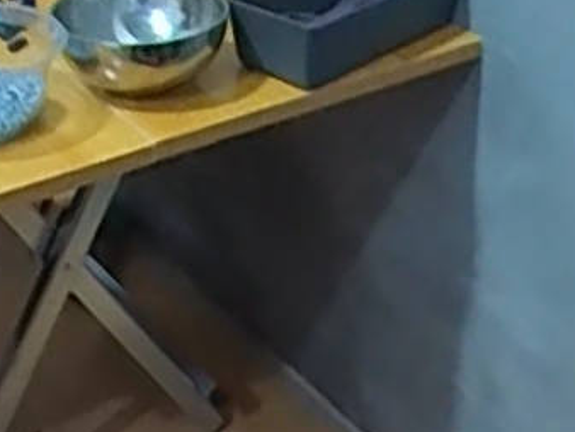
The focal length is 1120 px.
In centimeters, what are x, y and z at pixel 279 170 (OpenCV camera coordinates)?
(-0.9, -5.0, 125.0)

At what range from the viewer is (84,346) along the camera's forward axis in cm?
121.2

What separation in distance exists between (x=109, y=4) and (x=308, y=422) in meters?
0.587

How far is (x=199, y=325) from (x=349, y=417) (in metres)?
0.309

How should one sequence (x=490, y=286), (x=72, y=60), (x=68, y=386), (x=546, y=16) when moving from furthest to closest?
1. (x=68, y=386)
2. (x=490, y=286)
3. (x=546, y=16)
4. (x=72, y=60)

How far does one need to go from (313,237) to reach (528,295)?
1.117 ft

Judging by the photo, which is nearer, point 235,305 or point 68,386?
point 68,386

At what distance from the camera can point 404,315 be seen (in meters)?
1.114

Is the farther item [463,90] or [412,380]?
[412,380]

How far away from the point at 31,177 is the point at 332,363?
0.589 metres

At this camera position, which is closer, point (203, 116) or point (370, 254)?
point (203, 116)

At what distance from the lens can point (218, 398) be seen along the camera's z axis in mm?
1184

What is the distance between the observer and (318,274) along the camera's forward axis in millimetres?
1235

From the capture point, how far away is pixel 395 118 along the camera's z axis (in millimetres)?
1042

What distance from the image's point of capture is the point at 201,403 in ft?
3.842

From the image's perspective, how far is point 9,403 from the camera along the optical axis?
1.009m

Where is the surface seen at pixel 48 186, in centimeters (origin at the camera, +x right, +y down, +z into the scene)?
(-15.4, -1.9, 70.9)

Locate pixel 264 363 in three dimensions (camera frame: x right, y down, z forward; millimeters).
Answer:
(-29, 180, 1369)

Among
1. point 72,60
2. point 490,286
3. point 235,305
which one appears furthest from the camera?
point 235,305

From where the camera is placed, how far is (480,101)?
92.1 cm

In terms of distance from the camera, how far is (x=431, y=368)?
1090 mm

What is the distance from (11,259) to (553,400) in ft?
1.631

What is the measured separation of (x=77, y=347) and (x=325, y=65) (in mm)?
533
